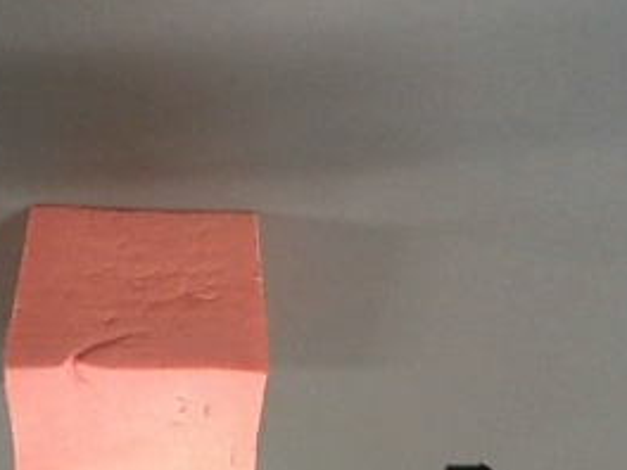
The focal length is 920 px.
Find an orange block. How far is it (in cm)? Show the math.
Position in the image: (138, 326)
Endpoints: (5, 363), (267, 363)
Span in pixels = 267 - 5 = 262 px
Real span ≈ 6.1 cm
Distance from the camera = focal length * real span / span in pixels = 920 * 6.1 / 262 = 21.4 cm
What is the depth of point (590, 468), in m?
0.340
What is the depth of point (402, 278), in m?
0.280
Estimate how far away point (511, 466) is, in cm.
33.7
